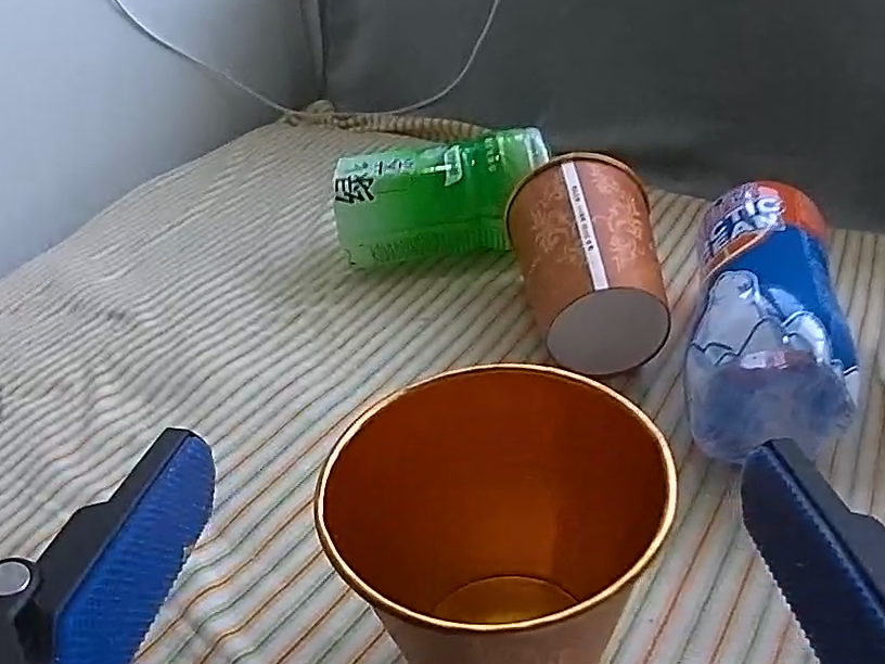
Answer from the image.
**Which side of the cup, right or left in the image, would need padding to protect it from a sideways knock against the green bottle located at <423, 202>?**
left

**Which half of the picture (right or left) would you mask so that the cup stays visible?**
left

